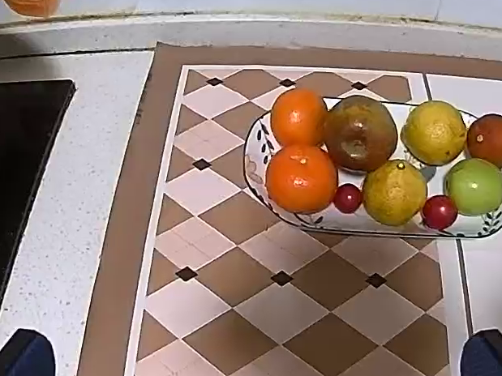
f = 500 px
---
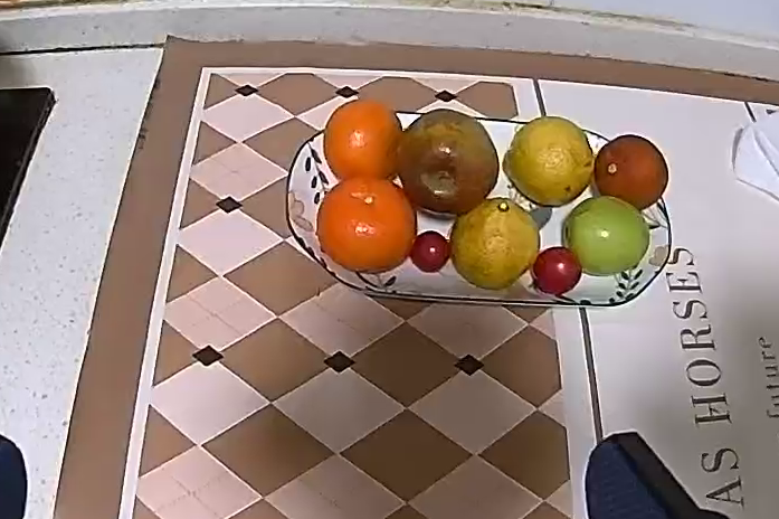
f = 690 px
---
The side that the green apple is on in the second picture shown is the right.
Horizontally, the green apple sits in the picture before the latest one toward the right.
